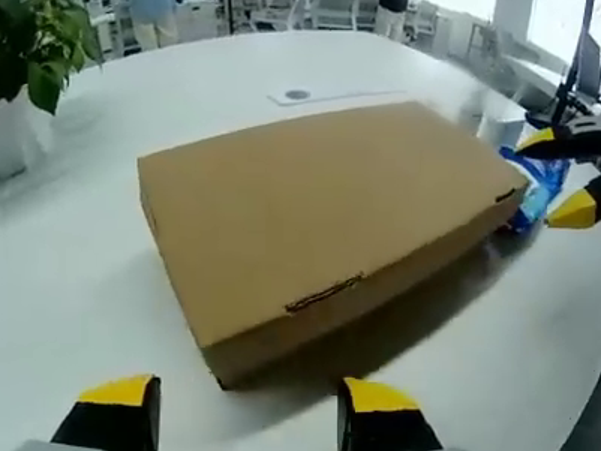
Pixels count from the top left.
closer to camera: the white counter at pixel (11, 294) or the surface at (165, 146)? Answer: white counter at pixel (11, 294)
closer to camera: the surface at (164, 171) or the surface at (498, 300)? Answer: surface at (164, 171)
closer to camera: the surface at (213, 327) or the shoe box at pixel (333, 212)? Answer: surface at (213, 327)
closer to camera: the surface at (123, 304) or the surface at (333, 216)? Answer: surface at (333, 216)
